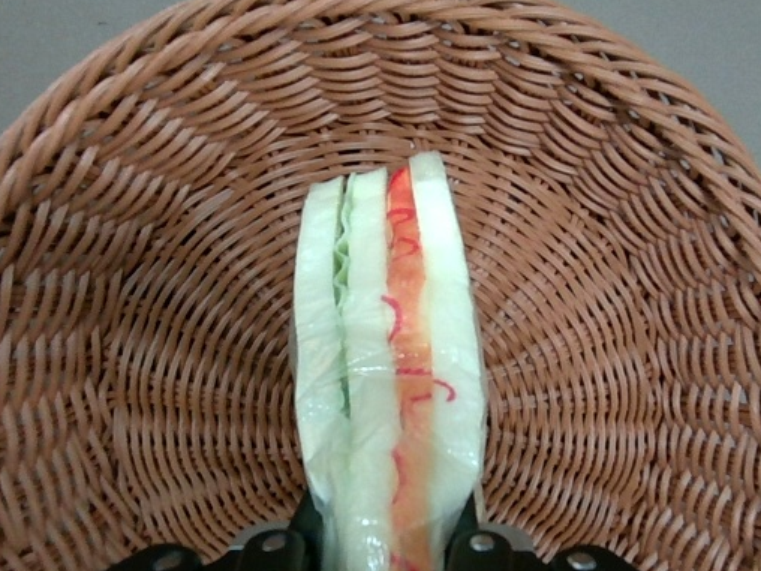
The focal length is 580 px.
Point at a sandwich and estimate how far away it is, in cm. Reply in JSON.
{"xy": [391, 396], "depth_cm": 13.9}
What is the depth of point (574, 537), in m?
0.238
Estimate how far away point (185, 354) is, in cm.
21.9
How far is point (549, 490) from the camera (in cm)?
23.5
